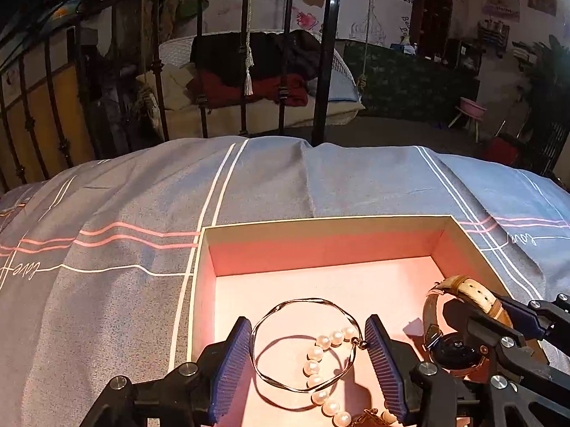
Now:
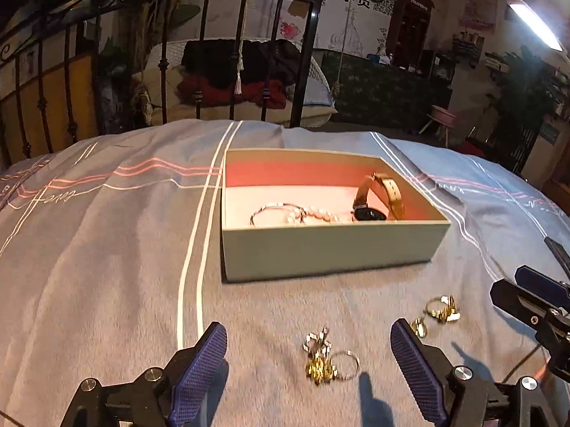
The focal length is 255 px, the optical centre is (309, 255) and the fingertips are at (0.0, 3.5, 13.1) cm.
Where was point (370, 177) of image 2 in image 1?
[450, 289]
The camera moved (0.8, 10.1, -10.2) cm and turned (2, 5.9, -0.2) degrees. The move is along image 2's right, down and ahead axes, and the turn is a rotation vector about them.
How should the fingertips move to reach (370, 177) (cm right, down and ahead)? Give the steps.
Same point in image 1: (450, 289)
Lens distortion: large, but it has little effect on this depth
Without the rotation = (450, 289) rotated by (-2, -5.9, 0.2) degrees = (418, 297)
Disparity in y = 297 - 177 = 120 px
Pixels from centre = 297 - 255 = 42 px
Depth = (focal length · move down - pixels from centre · move ahead) / disparity = (255 · 10.1 - 42 · (-10.2)) / 120 = (2575.5 - (-428.4)) / 120 = 3003.9 / 120 = 25.0 cm
Right of the camera ≈ 6.4 cm
Down from the camera ≈ -8.1 cm
Offset = (right, down, depth) - fingertips = (6.4, -8.1, 25.0) - (0.0, 3.5, 13.1) = (6.4, -11.6, 11.9) cm
Between the fingers? no
